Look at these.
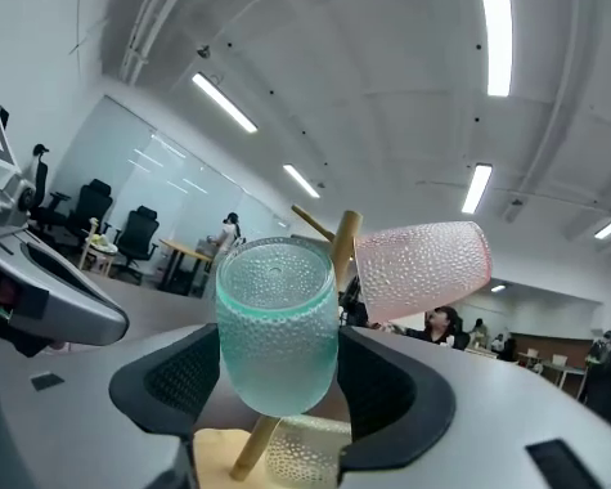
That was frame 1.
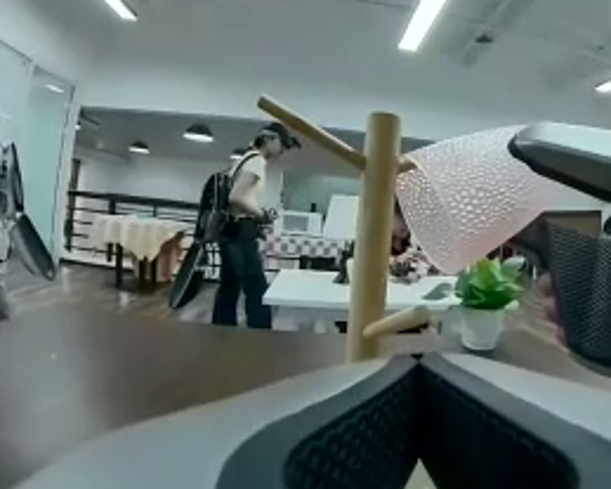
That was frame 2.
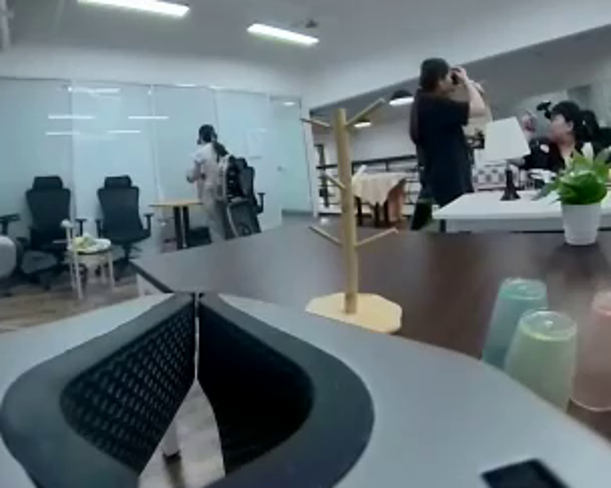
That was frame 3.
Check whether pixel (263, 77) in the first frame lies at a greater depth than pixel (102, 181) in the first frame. Yes
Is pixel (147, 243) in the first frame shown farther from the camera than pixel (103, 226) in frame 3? No
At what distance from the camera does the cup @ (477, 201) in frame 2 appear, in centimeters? Roughly 19 cm
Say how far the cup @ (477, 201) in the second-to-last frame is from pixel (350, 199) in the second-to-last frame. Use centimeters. Roughly 125 cm
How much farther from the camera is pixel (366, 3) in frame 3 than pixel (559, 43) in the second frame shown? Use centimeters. 88 cm
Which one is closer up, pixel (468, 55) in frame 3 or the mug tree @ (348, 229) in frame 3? The mug tree @ (348, 229) in frame 3
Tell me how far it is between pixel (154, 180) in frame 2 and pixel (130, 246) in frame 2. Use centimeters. Roughly 246 cm
